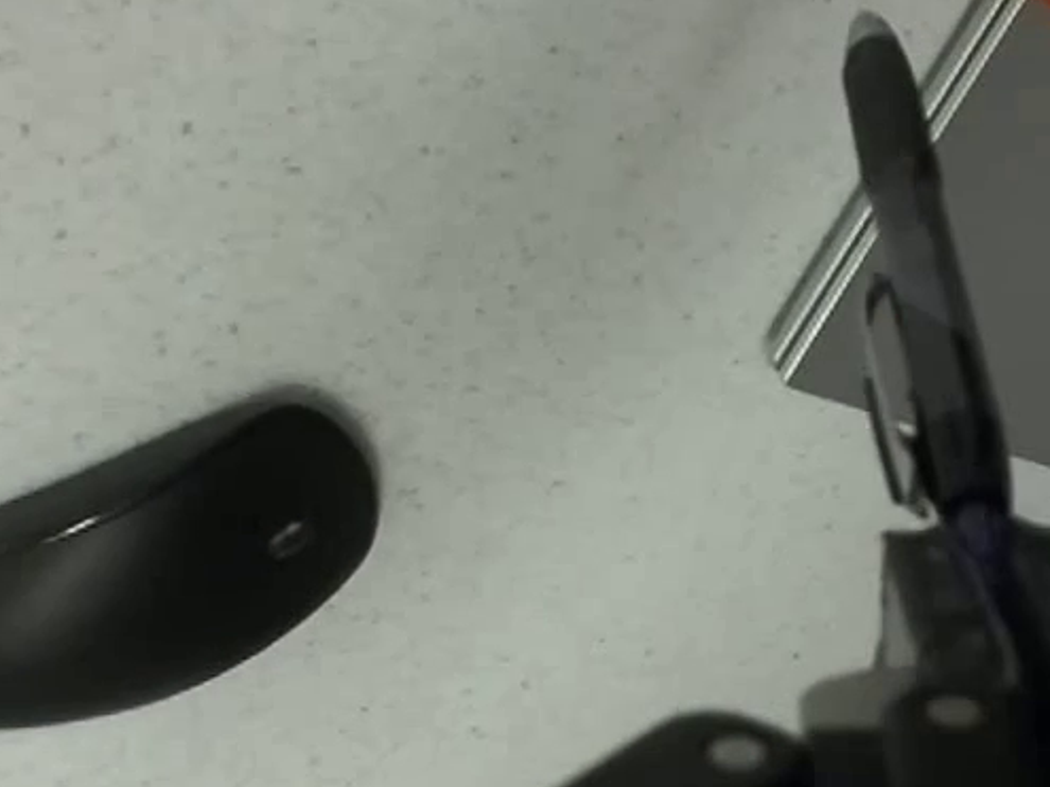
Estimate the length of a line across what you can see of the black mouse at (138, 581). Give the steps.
True size ≈ 5.9 cm
Endpoints: (88, 467), (185, 688)
Size in the image = sqrt((185 - 88)^2 + (688 - 467)^2) = 241 px
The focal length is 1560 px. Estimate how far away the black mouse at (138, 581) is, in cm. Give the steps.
Depth = focal length * true size / size in the image = 1560 * 5.9 / 241 = 38.2 cm
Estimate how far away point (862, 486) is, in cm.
47.9
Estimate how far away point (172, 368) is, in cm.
35.4
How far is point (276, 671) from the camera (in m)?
0.420
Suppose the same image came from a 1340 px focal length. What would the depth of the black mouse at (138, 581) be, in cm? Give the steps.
Depth = focal length * true size / size in the image = 1340 * 5.9 / 241 = 32.8 cm
